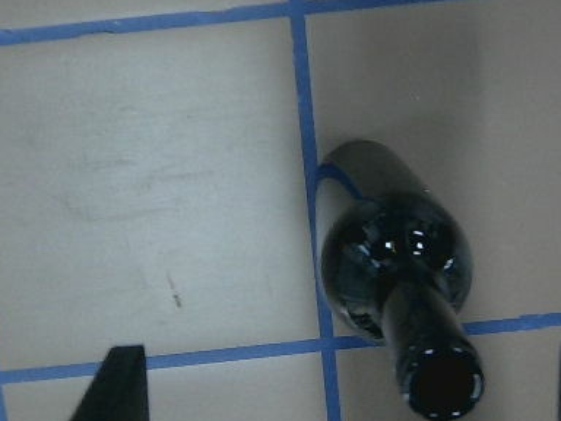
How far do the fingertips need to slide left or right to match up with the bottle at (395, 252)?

Right: 2.8 cm.

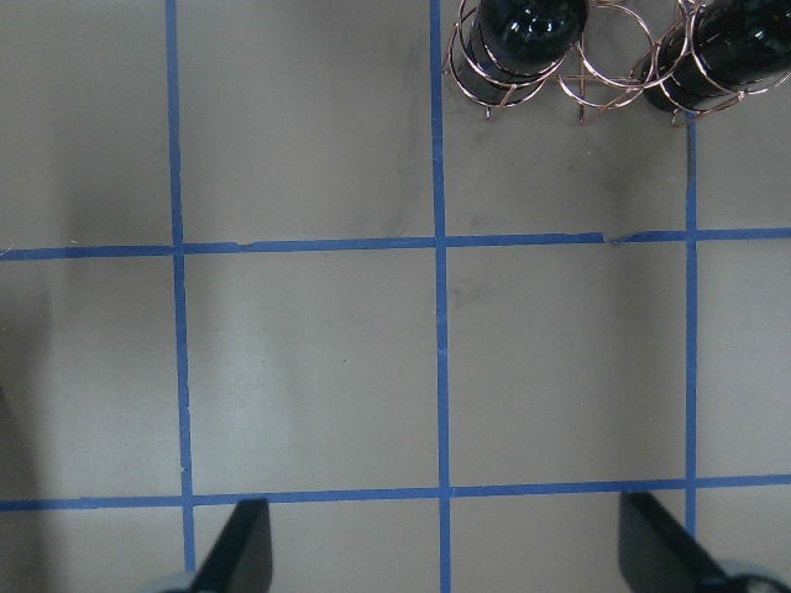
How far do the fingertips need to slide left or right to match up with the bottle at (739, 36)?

Right: 21.5 cm.

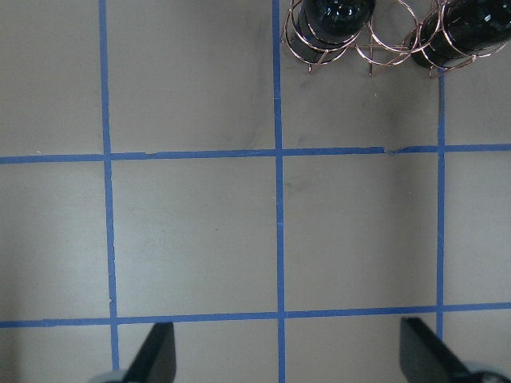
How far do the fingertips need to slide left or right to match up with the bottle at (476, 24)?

Right: 21.2 cm.

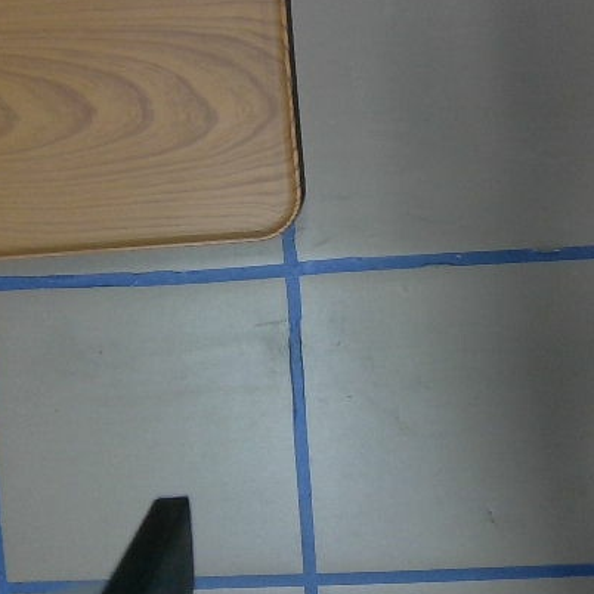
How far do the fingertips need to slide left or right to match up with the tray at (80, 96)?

Left: 20.4 cm.

